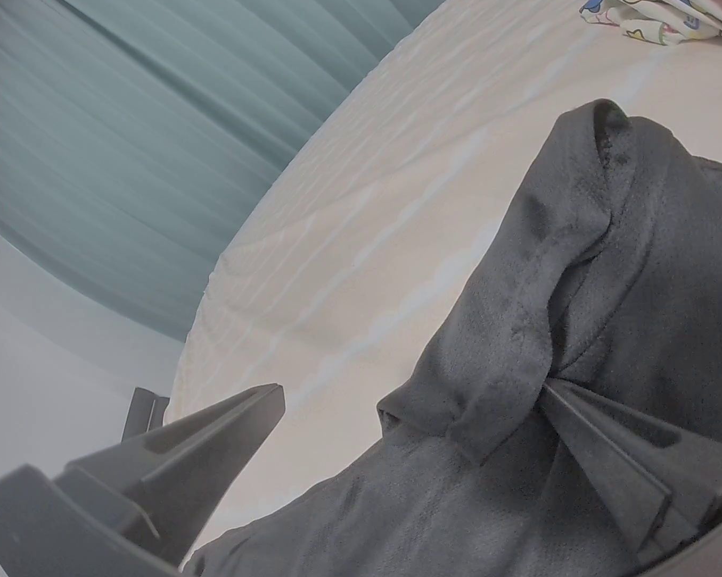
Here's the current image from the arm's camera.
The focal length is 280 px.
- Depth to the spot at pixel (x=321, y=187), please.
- Roughly 16.8 inches from the viewpoint.
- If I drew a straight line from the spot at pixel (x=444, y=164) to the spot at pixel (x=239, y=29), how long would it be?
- I'd say 50.2 inches.
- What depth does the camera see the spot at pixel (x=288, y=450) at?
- The spot at pixel (x=288, y=450) sits about 7.8 inches away.
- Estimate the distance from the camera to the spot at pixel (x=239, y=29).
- Looks like 31.7 inches.
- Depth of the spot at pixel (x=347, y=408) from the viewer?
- I'd estimate 6.6 inches.
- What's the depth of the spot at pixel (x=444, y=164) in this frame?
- 7.7 inches.
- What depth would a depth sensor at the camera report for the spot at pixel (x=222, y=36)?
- It's 32.1 inches away.
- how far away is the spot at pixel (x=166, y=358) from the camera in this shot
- Maybe 76.9 inches.
